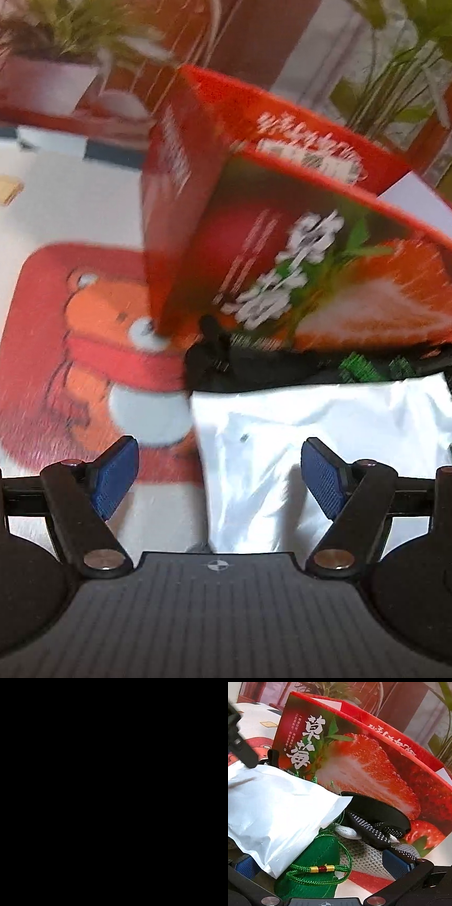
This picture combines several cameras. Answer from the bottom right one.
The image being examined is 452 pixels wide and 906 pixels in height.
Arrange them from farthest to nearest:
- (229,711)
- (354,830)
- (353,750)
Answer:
(353,750)
(354,830)
(229,711)

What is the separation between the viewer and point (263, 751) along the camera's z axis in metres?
0.29

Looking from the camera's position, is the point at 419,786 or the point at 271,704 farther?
the point at 271,704

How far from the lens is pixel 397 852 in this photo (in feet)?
0.36

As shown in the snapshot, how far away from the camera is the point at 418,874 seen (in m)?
0.07

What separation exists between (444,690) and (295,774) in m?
0.57

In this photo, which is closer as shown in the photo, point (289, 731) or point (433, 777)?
point (433, 777)

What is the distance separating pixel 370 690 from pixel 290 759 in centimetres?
47.5

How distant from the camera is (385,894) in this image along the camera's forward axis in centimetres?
6.0

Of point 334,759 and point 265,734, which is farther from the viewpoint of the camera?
point 265,734

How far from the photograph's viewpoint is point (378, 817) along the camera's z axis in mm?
196

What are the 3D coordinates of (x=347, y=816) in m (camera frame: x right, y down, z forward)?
(0.008, 0.022, 0.182)

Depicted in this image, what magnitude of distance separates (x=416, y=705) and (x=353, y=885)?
59.0cm

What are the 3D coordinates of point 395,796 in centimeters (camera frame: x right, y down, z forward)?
(7.3, 0.2, 23.3)

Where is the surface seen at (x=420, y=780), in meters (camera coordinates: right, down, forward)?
(0.101, -0.017, 0.213)

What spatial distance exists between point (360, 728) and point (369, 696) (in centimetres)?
45.8

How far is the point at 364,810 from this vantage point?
7.61 inches

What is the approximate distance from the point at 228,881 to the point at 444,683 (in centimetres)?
70.7

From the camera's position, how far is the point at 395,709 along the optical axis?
56.3 cm

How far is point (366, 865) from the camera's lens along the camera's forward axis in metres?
0.18

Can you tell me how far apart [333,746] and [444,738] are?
0.49 metres

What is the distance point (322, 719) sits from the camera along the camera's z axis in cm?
22.8

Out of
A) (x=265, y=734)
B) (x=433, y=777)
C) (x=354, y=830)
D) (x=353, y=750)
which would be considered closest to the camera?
(x=354, y=830)
